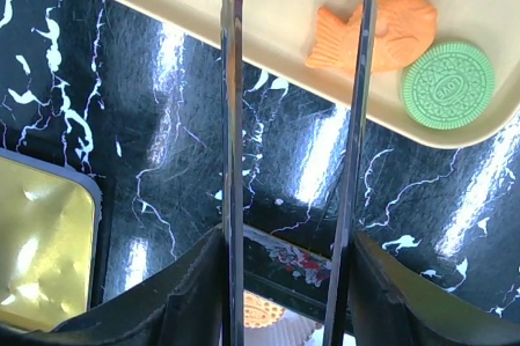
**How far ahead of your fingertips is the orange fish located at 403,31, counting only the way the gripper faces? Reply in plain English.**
103mm in the pointing direction.

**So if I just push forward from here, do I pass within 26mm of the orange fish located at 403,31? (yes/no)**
no

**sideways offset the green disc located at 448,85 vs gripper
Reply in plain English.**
80mm right, approximately.

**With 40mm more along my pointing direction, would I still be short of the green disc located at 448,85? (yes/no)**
yes

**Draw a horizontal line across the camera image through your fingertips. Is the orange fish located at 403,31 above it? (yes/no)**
Yes.

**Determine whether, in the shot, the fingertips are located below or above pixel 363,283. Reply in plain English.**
The fingertips appear above pixel 363,283 in the shot.

